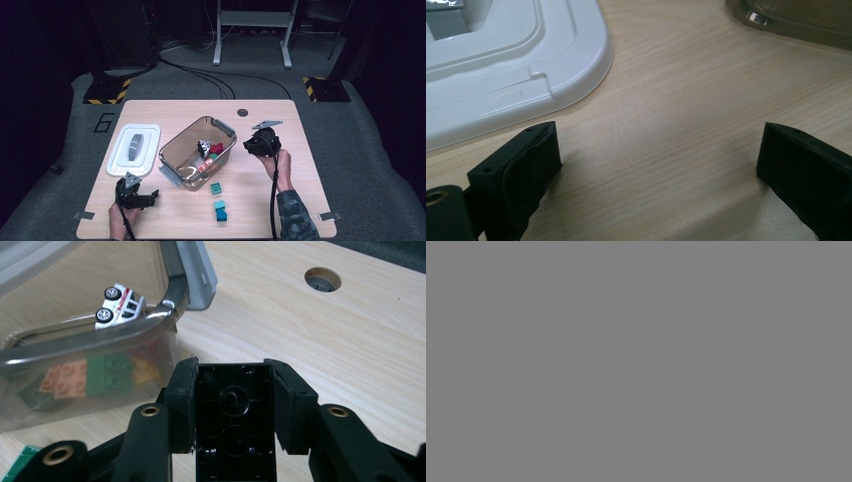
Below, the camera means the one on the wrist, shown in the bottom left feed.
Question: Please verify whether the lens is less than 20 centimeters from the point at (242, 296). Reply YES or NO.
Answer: NO

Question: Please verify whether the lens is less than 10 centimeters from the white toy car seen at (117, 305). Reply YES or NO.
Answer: NO

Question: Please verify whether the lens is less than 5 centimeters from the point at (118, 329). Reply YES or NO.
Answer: NO

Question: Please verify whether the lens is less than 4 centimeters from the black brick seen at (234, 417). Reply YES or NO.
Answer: NO

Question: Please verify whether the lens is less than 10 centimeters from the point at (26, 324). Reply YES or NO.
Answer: NO

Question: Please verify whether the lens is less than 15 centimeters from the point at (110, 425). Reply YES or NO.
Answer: NO

